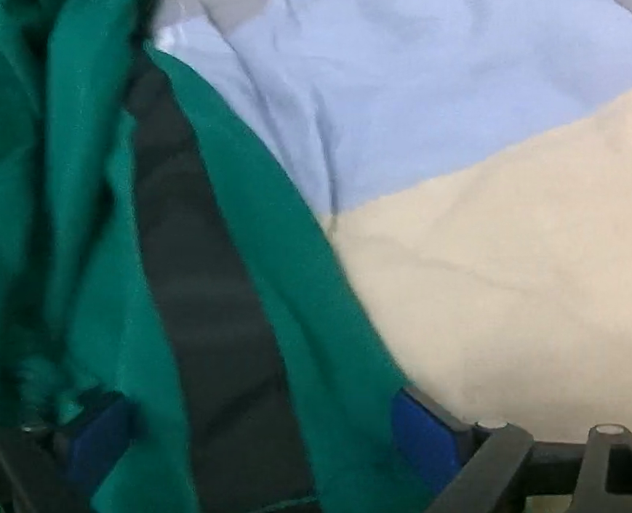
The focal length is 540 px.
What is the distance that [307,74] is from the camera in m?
0.26

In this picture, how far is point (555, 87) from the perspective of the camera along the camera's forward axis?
17.9 cm

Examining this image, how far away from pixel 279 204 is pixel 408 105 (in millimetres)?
69

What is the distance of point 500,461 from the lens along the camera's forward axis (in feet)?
0.26

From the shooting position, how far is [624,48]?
164 millimetres

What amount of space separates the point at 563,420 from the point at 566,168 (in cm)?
8.1

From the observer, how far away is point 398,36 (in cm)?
23.8

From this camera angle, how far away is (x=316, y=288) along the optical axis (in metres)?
0.18

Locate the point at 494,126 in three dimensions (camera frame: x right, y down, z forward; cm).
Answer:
(6.6, -4.8, 18.9)

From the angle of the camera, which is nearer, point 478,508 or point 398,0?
point 478,508

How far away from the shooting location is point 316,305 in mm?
178

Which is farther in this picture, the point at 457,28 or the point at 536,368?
the point at 457,28

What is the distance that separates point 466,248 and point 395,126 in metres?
0.07

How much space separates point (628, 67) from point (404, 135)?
9.4 cm

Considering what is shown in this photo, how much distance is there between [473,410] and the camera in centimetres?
15.2

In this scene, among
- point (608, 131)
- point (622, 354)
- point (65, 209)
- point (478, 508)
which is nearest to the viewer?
point (478, 508)

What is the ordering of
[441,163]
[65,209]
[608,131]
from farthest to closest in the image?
1. [65,209]
2. [441,163]
3. [608,131]

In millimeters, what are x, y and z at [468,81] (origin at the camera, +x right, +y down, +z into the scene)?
(62, -70, 204)

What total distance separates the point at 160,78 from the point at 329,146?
0.11m

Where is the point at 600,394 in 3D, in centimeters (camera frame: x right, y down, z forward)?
(8.0, 3.7, 13.2)

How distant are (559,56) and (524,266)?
8.6 cm

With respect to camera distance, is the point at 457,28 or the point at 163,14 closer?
the point at 457,28

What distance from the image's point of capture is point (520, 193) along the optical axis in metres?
0.17
